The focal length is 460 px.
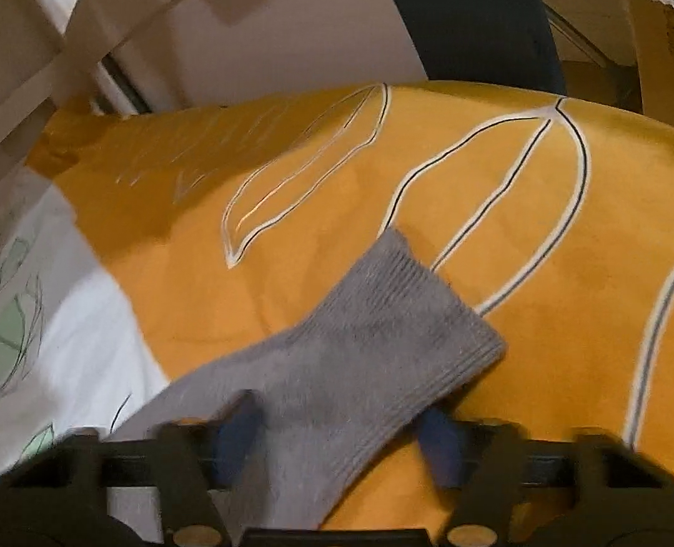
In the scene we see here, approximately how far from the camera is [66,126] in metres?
0.801

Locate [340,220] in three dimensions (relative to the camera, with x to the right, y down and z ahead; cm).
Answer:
(0.2, -2.2, 19.1)

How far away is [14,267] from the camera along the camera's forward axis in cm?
53.7

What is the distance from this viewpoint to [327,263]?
18.1 centimetres

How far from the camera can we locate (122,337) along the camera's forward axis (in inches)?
10.20

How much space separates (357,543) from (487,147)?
0.152 metres

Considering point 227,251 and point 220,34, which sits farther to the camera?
point 220,34

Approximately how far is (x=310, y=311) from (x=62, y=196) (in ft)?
1.847

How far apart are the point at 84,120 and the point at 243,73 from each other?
1.893 feet

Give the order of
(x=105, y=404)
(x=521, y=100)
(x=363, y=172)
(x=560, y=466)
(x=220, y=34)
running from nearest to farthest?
(x=560, y=466), (x=521, y=100), (x=363, y=172), (x=105, y=404), (x=220, y=34)

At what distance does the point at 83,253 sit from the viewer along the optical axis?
0.365 m

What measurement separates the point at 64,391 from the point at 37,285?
18.4 centimetres

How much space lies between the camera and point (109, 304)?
0.294 meters

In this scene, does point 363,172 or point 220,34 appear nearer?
point 363,172

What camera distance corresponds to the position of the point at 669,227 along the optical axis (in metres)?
0.112

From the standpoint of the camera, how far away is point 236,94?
44.6cm

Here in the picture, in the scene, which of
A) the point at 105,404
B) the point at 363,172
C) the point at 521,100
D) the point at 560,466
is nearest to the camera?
the point at 560,466

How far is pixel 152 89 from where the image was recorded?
0.654m

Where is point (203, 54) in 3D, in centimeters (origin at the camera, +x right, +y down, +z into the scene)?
(-13.8, -22.9, 43.1)

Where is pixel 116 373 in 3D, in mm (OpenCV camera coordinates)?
(-126, 56, 241)

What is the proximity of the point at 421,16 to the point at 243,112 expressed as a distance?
175 millimetres

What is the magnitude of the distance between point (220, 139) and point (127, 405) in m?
0.207

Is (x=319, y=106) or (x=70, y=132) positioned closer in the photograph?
(x=319, y=106)
